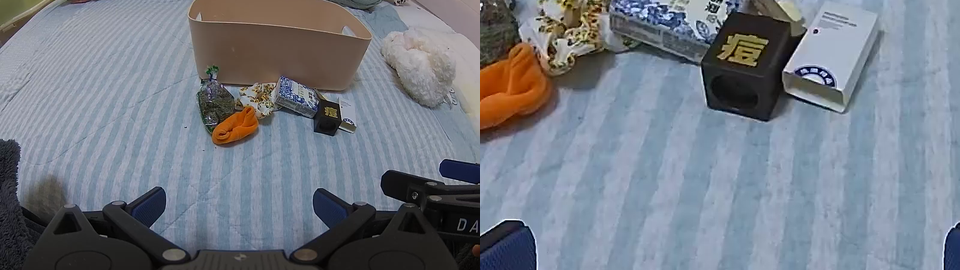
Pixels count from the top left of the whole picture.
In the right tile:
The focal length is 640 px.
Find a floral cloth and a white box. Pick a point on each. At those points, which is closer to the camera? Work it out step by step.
Floral cloth: pixel (571, 13), depth ≈ 34.5 cm
White box: pixel (832, 56), depth ≈ 31.3 cm
Comparison: 31.3 < 34.5
Closer to the camera: white box
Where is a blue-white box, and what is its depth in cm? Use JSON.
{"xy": [678, 9], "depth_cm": 33.1}
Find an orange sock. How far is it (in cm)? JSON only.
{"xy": [493, 100], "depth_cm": 31.2}
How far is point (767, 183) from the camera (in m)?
0.288
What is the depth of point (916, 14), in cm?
34.9
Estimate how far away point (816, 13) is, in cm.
35.7
